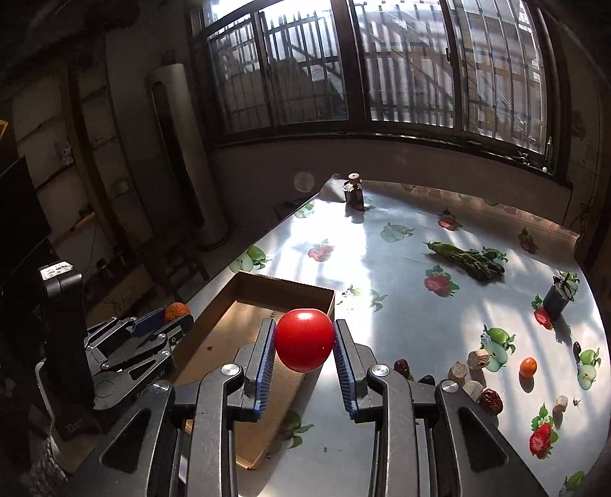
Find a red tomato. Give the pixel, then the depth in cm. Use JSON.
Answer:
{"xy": [304, 340], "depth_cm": 10.4}

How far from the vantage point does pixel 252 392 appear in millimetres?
70

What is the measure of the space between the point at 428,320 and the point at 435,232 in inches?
11.44

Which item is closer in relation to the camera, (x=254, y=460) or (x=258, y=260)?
(x=254, y=460)

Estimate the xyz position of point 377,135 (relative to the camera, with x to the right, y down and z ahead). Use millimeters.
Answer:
(421, -720, 1122)

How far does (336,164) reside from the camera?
4.480 ft

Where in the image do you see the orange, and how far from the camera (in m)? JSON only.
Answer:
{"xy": [176, 311], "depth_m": 0.214}

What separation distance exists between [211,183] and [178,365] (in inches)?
73.33

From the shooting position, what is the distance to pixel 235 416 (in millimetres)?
64

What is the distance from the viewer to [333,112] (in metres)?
1.331

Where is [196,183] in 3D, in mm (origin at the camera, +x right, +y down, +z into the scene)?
(-872, -668, 1722)

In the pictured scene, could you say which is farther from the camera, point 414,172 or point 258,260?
point 414,172

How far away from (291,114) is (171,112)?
3.078 ft

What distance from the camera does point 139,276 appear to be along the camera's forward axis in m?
1.469

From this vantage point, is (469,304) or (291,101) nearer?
(469,304)

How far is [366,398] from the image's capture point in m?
0.068

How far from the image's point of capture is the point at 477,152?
84.6 centimetres

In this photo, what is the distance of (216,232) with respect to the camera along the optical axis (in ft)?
6.669

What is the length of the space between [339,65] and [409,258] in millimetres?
1337
